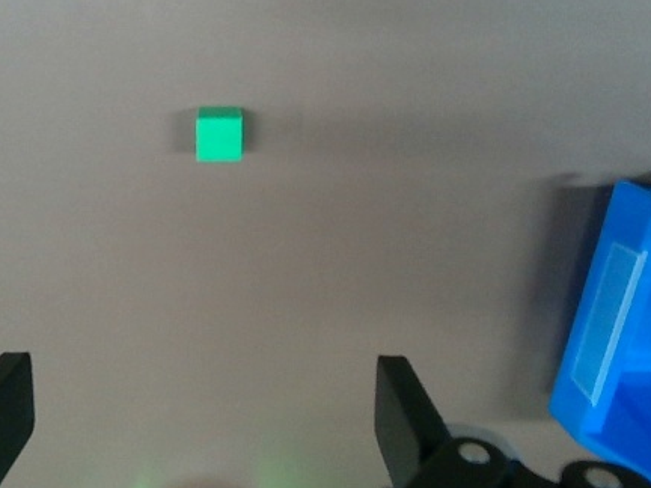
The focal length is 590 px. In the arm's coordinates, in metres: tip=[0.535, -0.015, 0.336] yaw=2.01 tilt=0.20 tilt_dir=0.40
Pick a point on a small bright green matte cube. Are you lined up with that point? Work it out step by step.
Small bright green matte cube: pixel (219, 121)
Spot straight below the gripper: (231, 141)
Error right in the picture ≈ -0.009 m
Error up in the picture ≈ 0.016 m
Picture right, in the arm's axes = (cos(yaw), sin(yaw)) = (cos(2.01), sin(2.01)) = (-0.425, 0.905)
Picture up, in the arm's axes = (-sin(yaw), cos(yaw)) = (-0.905, -0.425)
Move = error right × picture right + error up × picture up = -0.009 × (-0.425, 0.905) + 0.016 × (-0.905, -0.425) = (-0.011, -0.015) m
Goal = tip + move = (0.535, -0.015) + (-0.011, -0.015) = (0.524, -0.030) m
Length of the move = √((-0.011)² + (-0.015)²) = 0.019 m
Lined up (within 0.02 m)? 0.019 < 0.02, so yes
